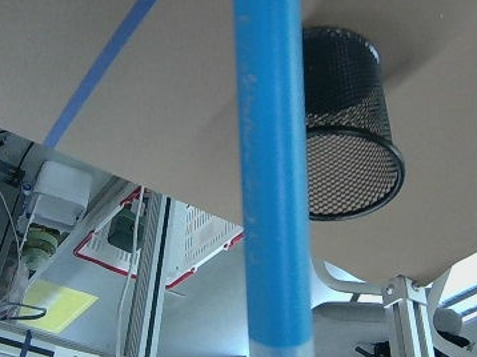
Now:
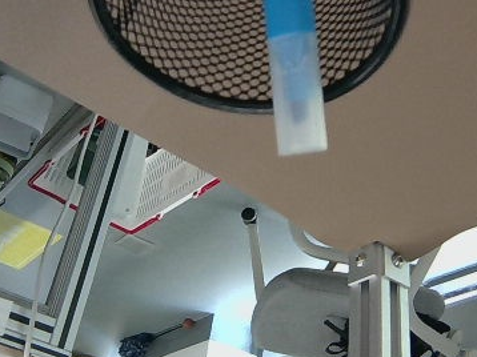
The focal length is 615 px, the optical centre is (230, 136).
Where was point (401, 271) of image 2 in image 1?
[419, 293]
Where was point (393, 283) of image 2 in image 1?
[415, 303]
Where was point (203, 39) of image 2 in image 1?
hidden
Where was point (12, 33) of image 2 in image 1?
[156, 170]
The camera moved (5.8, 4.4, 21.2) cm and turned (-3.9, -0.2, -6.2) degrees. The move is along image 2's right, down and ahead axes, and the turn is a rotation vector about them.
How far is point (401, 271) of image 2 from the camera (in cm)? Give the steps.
Match in image 1: (419, 293)
Lens distortion: small
Without the rotation = (419, 293) rotated by (3.9, 0.2, 6.2) degrees = (403, 269)
Parallax in x = 403 − 401 = 2 px, too small to triangulate
Depth by eye ≈ 50.1 cm
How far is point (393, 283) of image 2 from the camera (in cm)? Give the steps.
Match in image 1: (415, 303)
Lens distortion: small
Without the rotation = (415, 303) rotated by (3.9, 0.2, 6.2) degrees = (398, 278)
Parallax in x = 398 − 393 = 5 px, too small to triangulate
Depth by eye ≈ 50.0 cm
